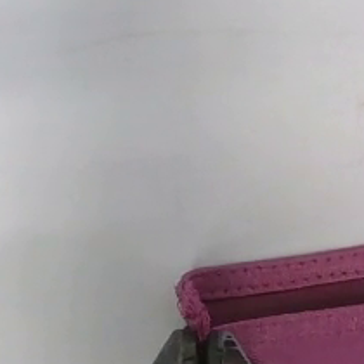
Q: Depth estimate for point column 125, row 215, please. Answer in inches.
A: It's 5.6in away.
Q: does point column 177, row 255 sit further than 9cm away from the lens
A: Yep
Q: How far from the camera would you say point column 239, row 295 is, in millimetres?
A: Estimated at 150mm.
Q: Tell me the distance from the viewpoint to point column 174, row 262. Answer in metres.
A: Estimated at 0.147m.
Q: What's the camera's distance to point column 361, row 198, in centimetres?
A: It's roughly 15.7cm from the lens.
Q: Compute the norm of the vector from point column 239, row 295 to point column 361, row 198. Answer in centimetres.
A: I get 3.6cm.
